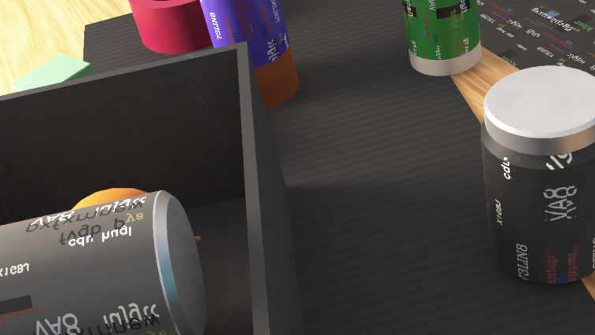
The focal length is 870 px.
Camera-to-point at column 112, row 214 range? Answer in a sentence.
The range from the camera to the point at column 112, row 214 is 38.6 cm.
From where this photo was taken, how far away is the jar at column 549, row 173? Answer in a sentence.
The jar at column 549, row 173 sits 44.0 cm from the camera.
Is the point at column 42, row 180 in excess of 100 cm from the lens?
No
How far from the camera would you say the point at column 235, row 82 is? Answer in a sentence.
The point at column 235, row 82 sits 55.4 cm from the camera.
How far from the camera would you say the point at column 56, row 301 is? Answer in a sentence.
From the lens, the point at column 56, row 301 is about 37.1 cm away.
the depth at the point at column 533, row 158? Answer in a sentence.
The point at column 533, row 158 lies at roughly 44.2 cm from the camera.
